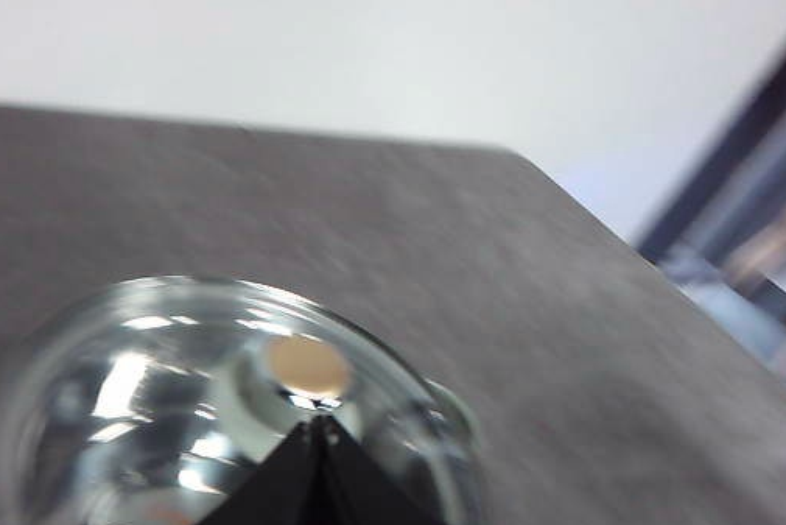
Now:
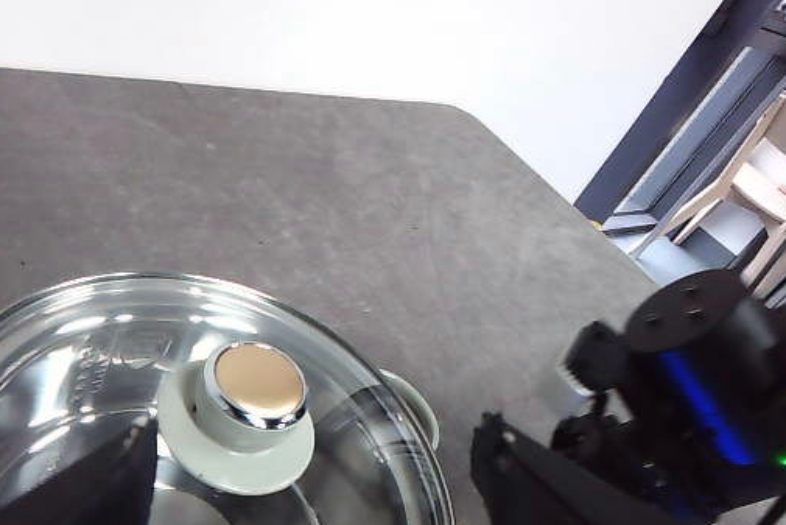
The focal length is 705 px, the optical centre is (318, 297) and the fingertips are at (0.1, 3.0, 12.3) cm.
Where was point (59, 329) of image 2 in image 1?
[122, 324]
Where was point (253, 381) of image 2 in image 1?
[301, 367]
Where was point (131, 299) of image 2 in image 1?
[188, 301]
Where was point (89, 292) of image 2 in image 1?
[149, 292]
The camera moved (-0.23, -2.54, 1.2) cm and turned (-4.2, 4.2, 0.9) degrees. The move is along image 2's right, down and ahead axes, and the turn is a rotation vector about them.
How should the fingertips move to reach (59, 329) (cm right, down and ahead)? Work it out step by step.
Same point in image 1: (122, 324)
Lens distortion: small
Without the rotation = (122, 324) rotated by (4.2, -4.2, -0.9) degrees = (65, 276)
Parallax in y = 276 − 329 = -53 px
Pixels from centre = 276 − 297 = -21 px
Depth = (focal length × move down − pixels from centre × move ahead) / parallax = (705 × (-2.54) − (-21) × 1.2) / (-53) = (-1790.7 − (-25.2)) / (-53) = -1765.5 / (-53) = 33.3 cm
Right of the camera = (x − centre x) × depth / focal length = (59 − 318) × 33.3 / 705 = -12.2 cm
Down from the camera = (y − centre y) × depth / focal length = (329 − 297) × 33.3 / 705 = 1.5 cm
From the fingertips = (right, down, depth) − fingertips = (-12.2, 1.5, 33.3) − (0.1, 3.0, 12.3) = (-12.3, -1.5, 21.0) cm
Would the fingertips close on that exact spot? no
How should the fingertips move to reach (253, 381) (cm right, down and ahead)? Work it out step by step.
Same point in image 1: (301, 367)
Lens distortion: small
Without the rotation = (301, 367) rotated by (4.2, -4.2, -0.9) degrees = (250, 316)
Parallax in y = 316 − 381 = -65 px
Pixels from centre = 316 − 297 = 19 px
Depth = (focal length × move down − pixels from centre × move ahead) / parallax = (705 × (-2.54) − 19 × 1.2) / (-65) = (-1790.7 − 22.8) / (-65) = -1813.5 / (-65) = 27.9 cm
Right of the camera = (x − centre x) × depth / focal length = (253 − 318) × 27.9 / 705 = -2.6 cm
Down from the camera = (y − centre y) × depth / focal length = (381 − 297) × 27.9 / 705 = 3.3 cm
From the fingertips = (right, down, depth) − fingertips = (-2.6, 3.3, 27.9) − (0.1, 3.0, 12.3) = (-2.7, 0.3, 15.6) cm
Would the fingertips close on that exact spot? no
